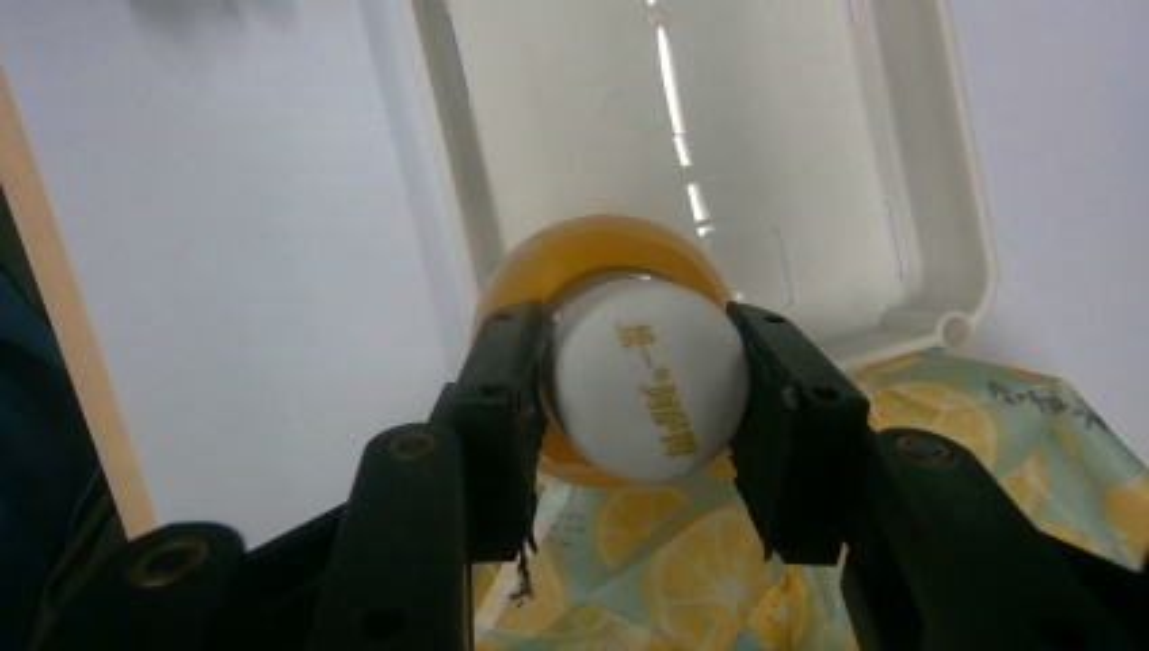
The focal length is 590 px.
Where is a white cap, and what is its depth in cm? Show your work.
Location: (649, 359)
Edges: (649, 280), (649, 478)
Apparent span = 478 - 280 = 198 px
Real span ~ 3.1 cm
Distance = focal length * real span / apparent span = 590 * 3.1 / 198 = 9.2 cm
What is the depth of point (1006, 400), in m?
0.21
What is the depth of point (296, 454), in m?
0.24
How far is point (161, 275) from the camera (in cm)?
23.1
